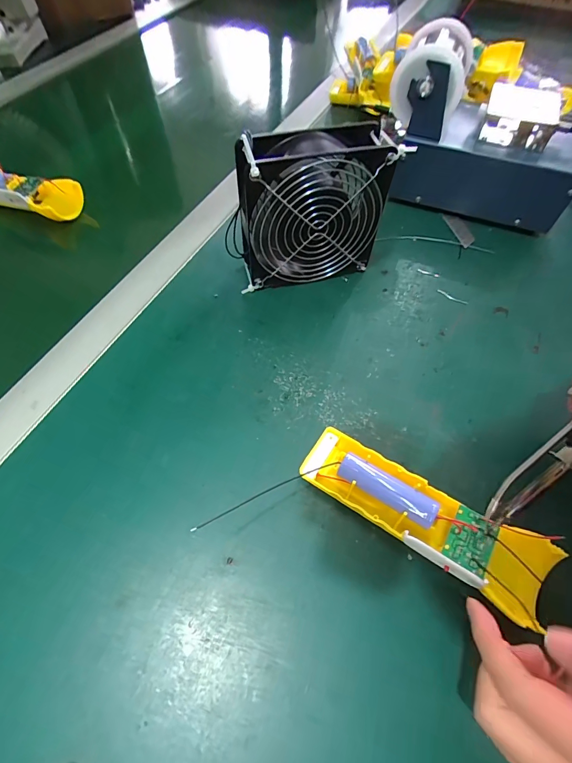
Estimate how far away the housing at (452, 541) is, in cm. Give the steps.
Endpoints: (327, 426), (571, 596)
Physical size ≈ 19.7 cm
Apparent size = √((571 − 327)² + (596 − 426)²) = 297 px
Focal length ≈ 360 px
Depth = focal length × physical size / apparent size = 360 × 19.7 / 297 = 23.9 cm
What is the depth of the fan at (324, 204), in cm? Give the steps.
Endpoints: (235, 150), (413, 150)
Physical size ≈ 15.9 cm
Apparent size = 413 − 235 = 178 px
Depth = focal length × physical size / apparent size = 360 × 15.9 / 178 = 32.2 cm
